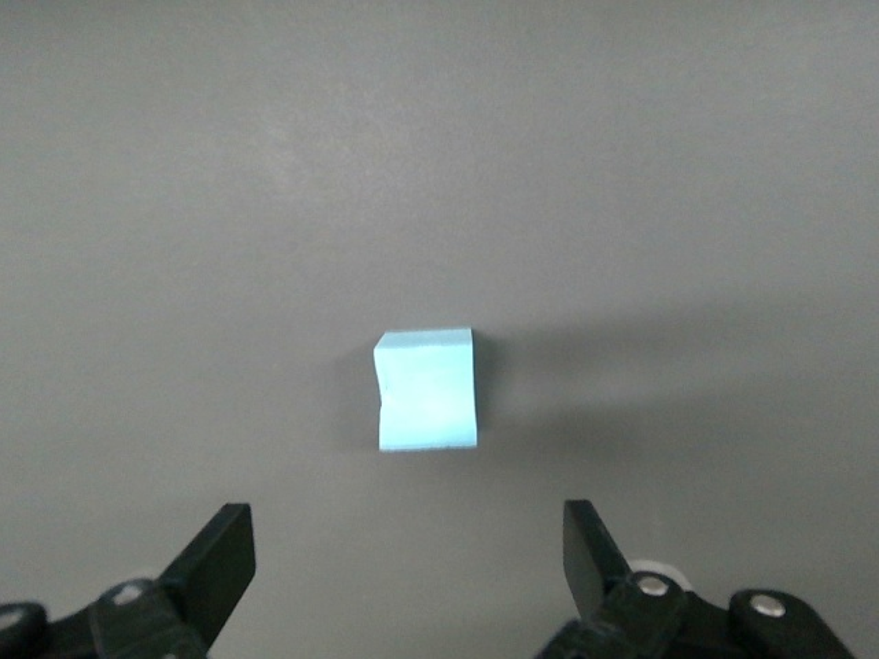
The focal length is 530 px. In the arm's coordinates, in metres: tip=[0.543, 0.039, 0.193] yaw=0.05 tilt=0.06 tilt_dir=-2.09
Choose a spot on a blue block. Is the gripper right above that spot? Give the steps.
Blue block: pixel (422, 367)
Going straight down, the gripper lands at: (432, 414)
Error right in the image ≈ -0.006 m
Error up in the image ≈ 0.026 m
Image right, in the arm's axes = (cos(yaw), sin(yaw)) = (cos(0.05), sin(0.05)) = (0.999, 0.050)
Image up, in the arm's axes = (-sin(yaw), cos(yaw)) = (-0.050, 0.999)
Move = error right × image right + error up × image up = -0.006 × (0.999, 0.050) + 0.026 × (-0.050, 0.999) = (-0.007, 0.026) m
New position = tip + move = (0.543, 0.039) + (-0.007, 0.026) = (0.536, 0.065) m
Distance to move = √((-0.007)² + 0.026²) = 0.027 m
Lined up (within 0.02 m)? 0.027 ≥ 0.02, so no
